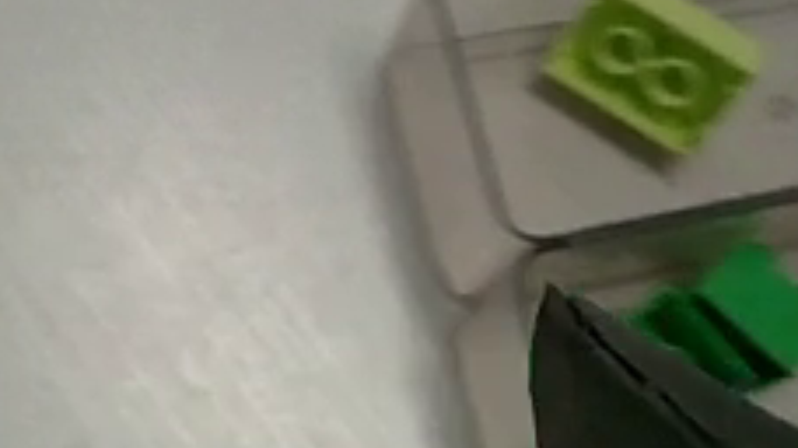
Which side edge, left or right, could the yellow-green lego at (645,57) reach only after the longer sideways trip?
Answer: Left
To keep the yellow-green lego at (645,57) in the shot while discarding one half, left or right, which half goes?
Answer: Left
